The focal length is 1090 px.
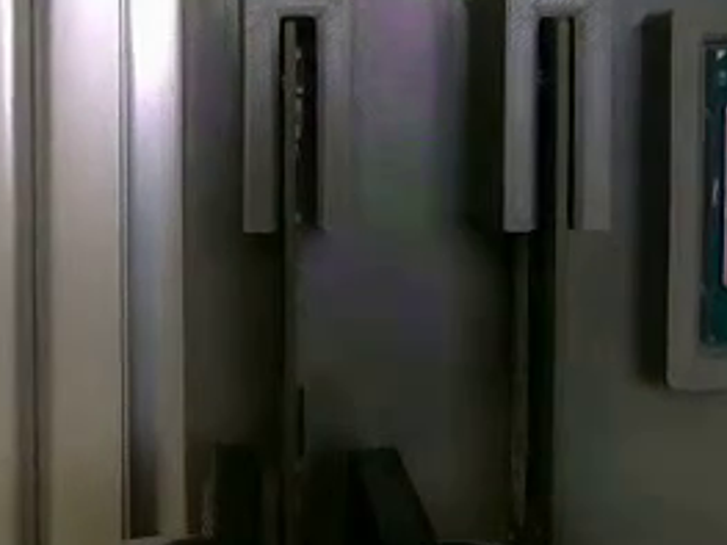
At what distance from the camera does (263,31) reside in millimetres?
149

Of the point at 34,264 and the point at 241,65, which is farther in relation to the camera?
the point at 34,264

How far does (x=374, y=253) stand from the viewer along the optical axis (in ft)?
0.58

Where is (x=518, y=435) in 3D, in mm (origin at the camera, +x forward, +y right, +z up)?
(180, 24, -25)

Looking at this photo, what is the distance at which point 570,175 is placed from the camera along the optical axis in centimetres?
15.6

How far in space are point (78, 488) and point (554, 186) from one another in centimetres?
9.4

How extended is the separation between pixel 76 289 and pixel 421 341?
58mm

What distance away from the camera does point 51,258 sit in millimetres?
180

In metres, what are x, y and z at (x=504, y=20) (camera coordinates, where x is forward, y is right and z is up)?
(0.153, 0.019, 0.035)

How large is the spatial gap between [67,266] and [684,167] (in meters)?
0.10

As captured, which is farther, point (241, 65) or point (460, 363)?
point (460, 363)

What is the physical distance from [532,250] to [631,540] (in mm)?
53

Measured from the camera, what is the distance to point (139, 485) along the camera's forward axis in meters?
0.19

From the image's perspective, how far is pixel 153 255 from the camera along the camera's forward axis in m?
0.18

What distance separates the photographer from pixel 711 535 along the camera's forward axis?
0.19 m

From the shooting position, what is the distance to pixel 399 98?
0.17 metres

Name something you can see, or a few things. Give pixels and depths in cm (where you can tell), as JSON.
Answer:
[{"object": "grey holder block", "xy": [416, 311], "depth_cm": 17.8}, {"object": "ram", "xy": [297, 311]}]
